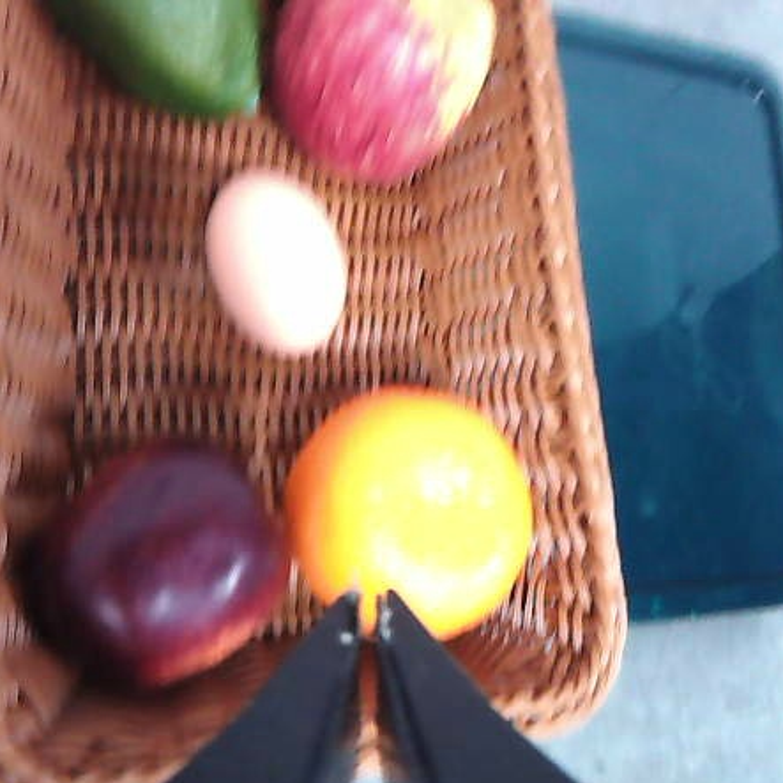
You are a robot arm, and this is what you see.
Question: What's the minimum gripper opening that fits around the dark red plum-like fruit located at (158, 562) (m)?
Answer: 0.063 meters.

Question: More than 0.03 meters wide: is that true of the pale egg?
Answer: Yes.

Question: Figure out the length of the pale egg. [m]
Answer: 0.061 meters.

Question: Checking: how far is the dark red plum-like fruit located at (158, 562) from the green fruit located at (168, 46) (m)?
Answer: 0.156 meters.

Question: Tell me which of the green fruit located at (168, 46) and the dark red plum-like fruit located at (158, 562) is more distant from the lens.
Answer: The green fruit.

